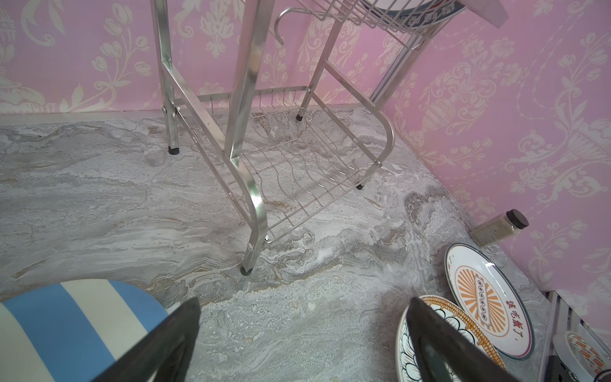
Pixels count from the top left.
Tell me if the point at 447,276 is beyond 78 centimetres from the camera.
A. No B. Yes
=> A. No
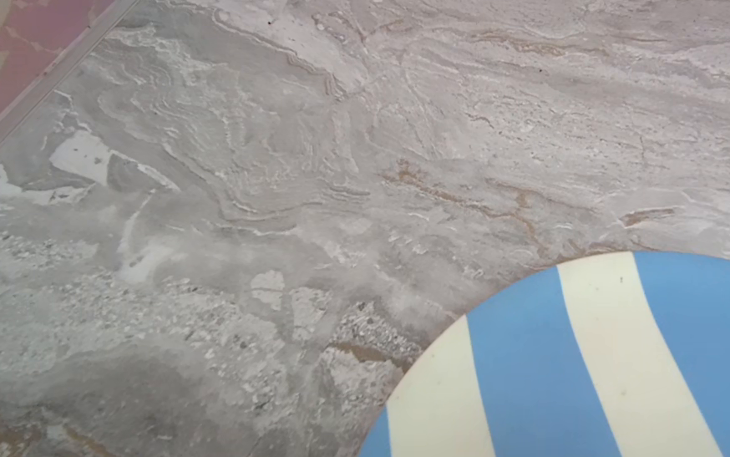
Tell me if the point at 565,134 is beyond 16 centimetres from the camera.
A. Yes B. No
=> A. Yes
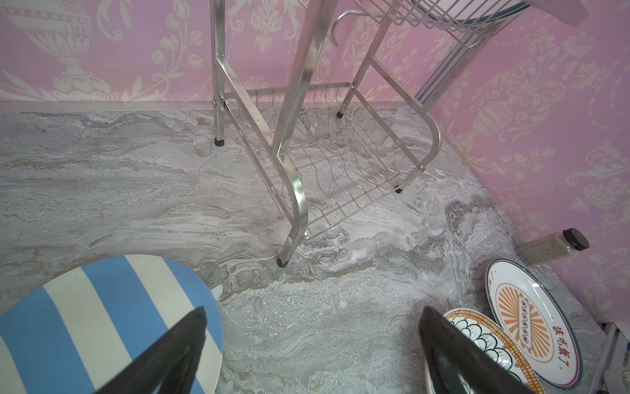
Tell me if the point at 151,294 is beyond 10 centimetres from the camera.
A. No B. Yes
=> B. Yes
